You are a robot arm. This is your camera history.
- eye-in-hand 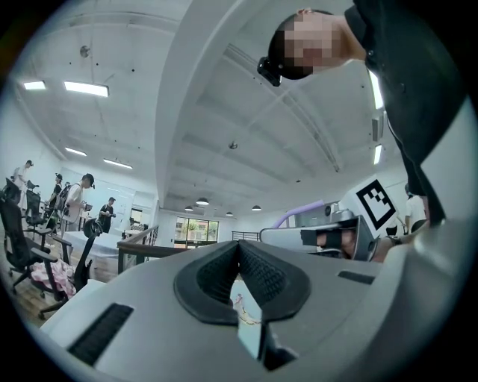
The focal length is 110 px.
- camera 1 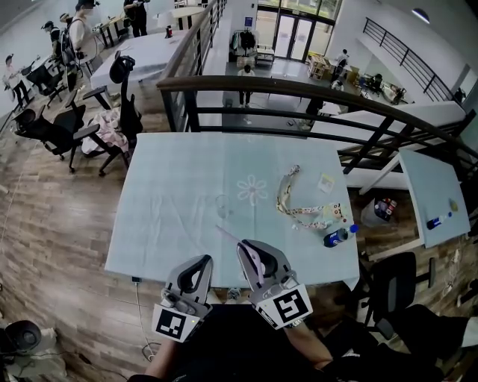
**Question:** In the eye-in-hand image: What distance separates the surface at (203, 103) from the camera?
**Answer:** The camera is 2.12 m from the surface at (203, 103).

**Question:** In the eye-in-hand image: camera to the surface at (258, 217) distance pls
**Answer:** Close to 7.27 m.

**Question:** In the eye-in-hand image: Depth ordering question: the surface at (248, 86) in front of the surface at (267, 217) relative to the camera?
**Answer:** yes

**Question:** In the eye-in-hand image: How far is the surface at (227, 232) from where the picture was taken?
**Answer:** 7.51 m.

